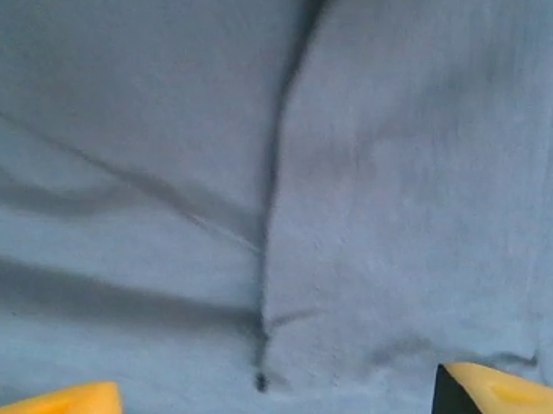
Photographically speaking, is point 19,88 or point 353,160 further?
point 353,160

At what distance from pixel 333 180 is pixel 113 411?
0.081 metres

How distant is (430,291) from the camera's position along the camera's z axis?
0.177 meters

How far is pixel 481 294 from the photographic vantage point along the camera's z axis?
0.182 meters

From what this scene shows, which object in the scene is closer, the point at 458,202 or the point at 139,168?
the point at 139,168

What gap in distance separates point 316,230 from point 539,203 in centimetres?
6.7

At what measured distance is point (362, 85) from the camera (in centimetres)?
14.3

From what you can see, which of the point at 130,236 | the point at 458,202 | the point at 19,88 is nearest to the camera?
the point at 19,88

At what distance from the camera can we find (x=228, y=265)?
15.6 cm

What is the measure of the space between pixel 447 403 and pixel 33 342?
105 millimetres

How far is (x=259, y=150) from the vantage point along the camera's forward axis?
144 mm

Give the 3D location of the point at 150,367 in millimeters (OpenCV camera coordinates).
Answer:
(-34, 43, 163)

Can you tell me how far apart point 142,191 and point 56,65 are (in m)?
0.034

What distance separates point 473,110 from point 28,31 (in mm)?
106

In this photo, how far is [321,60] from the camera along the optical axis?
13.8 centimetres

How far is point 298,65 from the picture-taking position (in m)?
0.137

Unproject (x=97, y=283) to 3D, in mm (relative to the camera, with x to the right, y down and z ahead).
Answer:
(-44, 19, 149)

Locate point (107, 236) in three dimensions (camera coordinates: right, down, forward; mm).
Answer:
(-40, 7, 143)

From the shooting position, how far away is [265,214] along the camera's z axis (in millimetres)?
152

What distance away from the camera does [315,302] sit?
16.8cm

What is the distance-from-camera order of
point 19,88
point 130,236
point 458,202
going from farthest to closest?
point 458,202 > point 130,236 > point 19,88

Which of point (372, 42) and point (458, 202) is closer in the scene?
point (372, 42)
